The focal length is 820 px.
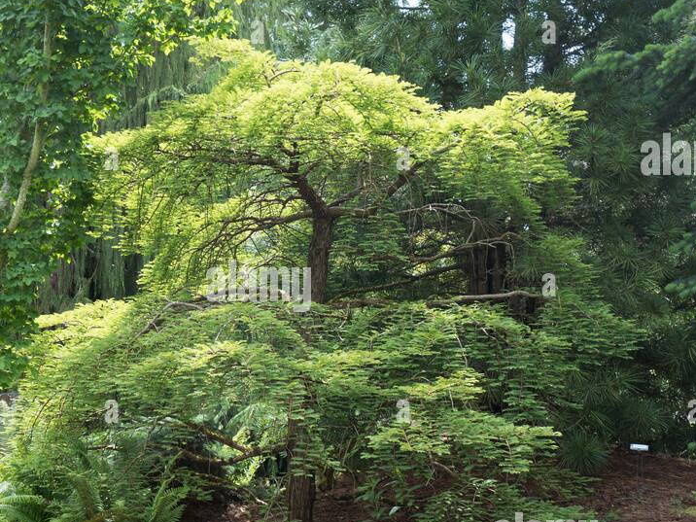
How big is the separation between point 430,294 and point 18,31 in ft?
12.1

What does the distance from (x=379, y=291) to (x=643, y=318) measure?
2.09m

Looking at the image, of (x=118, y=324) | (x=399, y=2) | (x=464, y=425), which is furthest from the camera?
(x=399, y=2)

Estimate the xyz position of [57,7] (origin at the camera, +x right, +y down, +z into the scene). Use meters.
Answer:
(-1.83, -1.59, 5.16)

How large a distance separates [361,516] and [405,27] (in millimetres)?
4179

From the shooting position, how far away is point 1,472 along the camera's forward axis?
5609 mm

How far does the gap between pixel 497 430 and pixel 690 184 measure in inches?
167

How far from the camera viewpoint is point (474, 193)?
5885 mm

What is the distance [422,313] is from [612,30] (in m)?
3.70

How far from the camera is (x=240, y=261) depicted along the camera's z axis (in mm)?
6554

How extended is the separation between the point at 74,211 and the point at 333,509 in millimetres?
3173

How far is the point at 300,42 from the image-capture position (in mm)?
8249

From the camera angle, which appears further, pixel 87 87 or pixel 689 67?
pixel 689 67

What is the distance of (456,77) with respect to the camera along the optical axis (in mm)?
7611

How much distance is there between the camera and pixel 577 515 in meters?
5.19

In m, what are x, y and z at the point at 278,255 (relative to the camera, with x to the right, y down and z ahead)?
(-0.57, -0.04, 6.73)

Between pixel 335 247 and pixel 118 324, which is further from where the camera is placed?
pixel 335 247

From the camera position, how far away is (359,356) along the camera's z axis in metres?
4.41

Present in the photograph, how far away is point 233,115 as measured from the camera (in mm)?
5221

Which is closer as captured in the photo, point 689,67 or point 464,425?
point 464,425

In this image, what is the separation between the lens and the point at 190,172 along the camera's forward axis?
578 centimetres

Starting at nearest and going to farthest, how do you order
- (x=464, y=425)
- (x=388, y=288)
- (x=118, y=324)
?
(x=464, y=425) → (x=118, y=324) → (x=388, y=288)

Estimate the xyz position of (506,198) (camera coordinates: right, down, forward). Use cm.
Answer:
(107, -41, 583)
